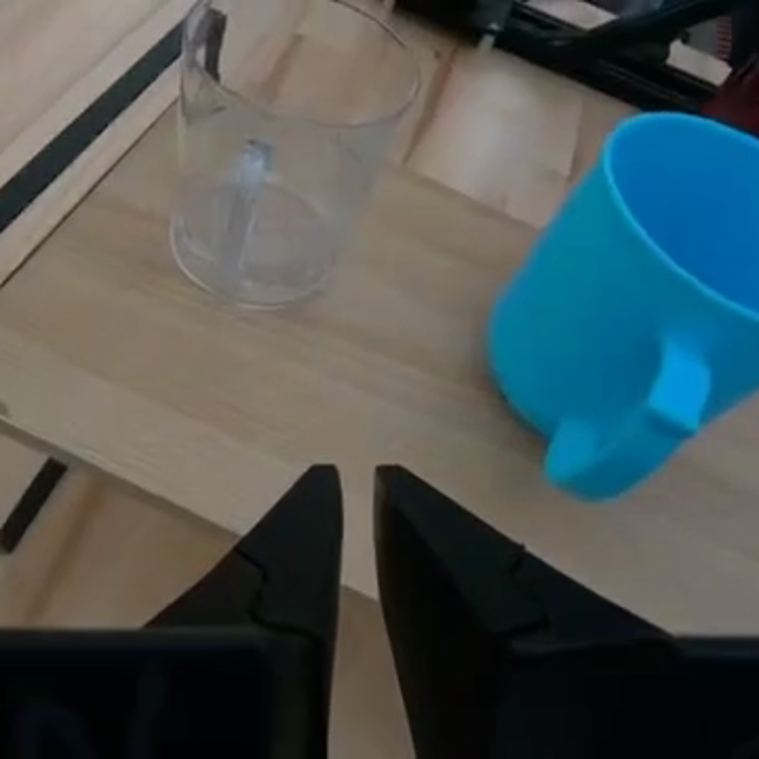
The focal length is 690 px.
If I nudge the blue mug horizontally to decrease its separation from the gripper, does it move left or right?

left

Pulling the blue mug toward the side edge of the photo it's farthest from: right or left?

left

